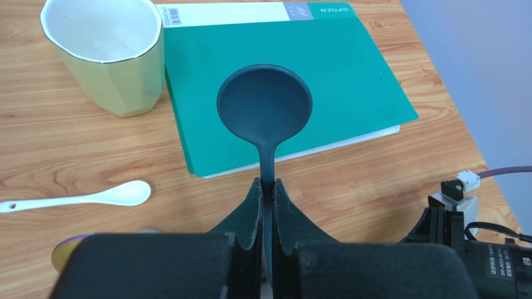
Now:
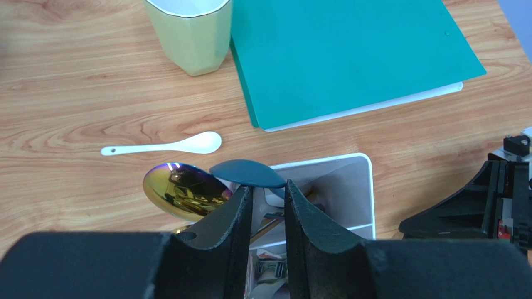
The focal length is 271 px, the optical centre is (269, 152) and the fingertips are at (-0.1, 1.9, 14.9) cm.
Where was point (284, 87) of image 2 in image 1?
[223, 131]
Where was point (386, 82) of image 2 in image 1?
[327, 126]
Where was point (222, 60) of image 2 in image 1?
[157, 100]
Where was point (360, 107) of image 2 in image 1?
[302, 151]
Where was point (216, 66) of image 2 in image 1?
[148, 107]
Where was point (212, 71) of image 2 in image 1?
[144, 112]
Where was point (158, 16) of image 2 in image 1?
[71, 60]
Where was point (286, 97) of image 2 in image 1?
[225, 142]
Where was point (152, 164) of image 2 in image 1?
[64, 220]
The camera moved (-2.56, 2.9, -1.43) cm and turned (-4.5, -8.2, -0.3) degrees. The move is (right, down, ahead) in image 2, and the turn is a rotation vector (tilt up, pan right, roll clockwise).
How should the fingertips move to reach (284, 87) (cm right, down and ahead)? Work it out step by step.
Same point in image 1: (223, 131)
Lens distortion: small
Without the rotation = (223, 131) rotated by (4.5, 8.2, 0.3) degrees = (262, 110)
Disparity in y = 110 - 87 = 23 px
Pixels from centre = 110 - 152 = -42 px
Depth = (focal length * move down - pixels from centre * move ahead) / disparity = (271 * 2.9 - (-42) * (-1.43)) / 23 = (785.9 - 60.06) / 23 = 725.84 / 23 = 31.6 cm
Right of the camera = (x - centre x) * depth / focal length = (284 - 269) * 31.6 / 271 = 1.7 cm
Down from the camera = (y - centre y) * depth / focal length = (87 - 152) * 31.6 / 271 = -7.6 cm
From the fingertips = (right, down, depth) - fingertips = (1.7, -7.6, 31.6) - (-0.1, 1.9, 14.9) = (1.8, -9.5, 16.7) cm
Between the fingers? no
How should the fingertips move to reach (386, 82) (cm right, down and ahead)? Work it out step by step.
Same point in image 1: (327, 126)
Lens distortion: small
Without the rotation = (327, 126) rotated by (4.5, 8.2, 0.3) degrees = (370, 103)
Disparity in y = 103 - 82 = 21 px
Pixels from centre = 103 - 152 = -49 px
Depth = (focal length * move down - pixels from centre * move ahead) / disparity = (271 * 2.9 - (-49) * (-1.43)) / 21 = (785.9 - 70.07) / 21 = 715.83 / 21 = 34.1 cm
Right of the camera = (x - centre x) * depth / focal length = (386 - 269) * 34.1 / 271 = 14.7 cm
Down from the camera = (y - centre y) * depth / focal length = (82 - 152) * 34.1 / 271 = -8.8 cm
From the fingertips = (right, down, depth) - fingertips = (14.7, -8.8, 34.1) - (-0.1, 1.9, 14.9) = (14.8, -10.7, 19.2) cm
Between the fingers? no
